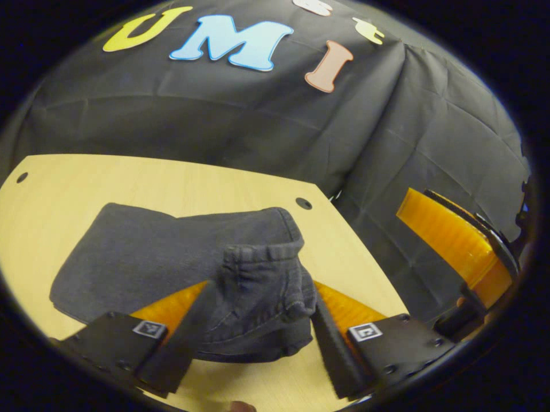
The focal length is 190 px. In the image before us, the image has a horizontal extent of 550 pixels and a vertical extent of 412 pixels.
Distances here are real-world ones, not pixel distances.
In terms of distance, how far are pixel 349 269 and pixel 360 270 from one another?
46mm

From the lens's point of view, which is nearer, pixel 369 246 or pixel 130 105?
pixel 130 105

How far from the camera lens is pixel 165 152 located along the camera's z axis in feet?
1.87

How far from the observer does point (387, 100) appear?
65.7 cm

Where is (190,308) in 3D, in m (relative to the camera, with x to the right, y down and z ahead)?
(-0.054, 0.077, 0.093)

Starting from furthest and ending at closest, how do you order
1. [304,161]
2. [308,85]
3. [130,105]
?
[304,161]
[308,85]
[130,105]

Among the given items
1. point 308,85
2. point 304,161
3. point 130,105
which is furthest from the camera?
point 304,161

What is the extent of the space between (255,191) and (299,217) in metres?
0.16

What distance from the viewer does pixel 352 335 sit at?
65mm

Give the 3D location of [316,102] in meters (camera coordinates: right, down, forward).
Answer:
(0.177, -0.479, 0.628)

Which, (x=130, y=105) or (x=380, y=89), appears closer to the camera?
(x=130, y=105)

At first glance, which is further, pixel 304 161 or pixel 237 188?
pixel 304 161

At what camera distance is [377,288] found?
41.5 centimetres

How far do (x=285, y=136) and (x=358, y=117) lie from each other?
15.08 inches

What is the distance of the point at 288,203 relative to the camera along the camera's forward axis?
0.56 meters

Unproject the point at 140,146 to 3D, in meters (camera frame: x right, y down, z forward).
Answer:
(-0.498, -0.261, 0.518)

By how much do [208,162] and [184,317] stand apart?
67.1 cm

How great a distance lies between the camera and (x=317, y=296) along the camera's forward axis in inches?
4.63

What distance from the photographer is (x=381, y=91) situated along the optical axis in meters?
0.62

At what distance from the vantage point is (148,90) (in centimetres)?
39.8

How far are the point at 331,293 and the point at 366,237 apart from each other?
77.0 cm

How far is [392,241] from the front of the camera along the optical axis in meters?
0.67

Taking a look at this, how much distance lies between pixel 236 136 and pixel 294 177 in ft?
1.12
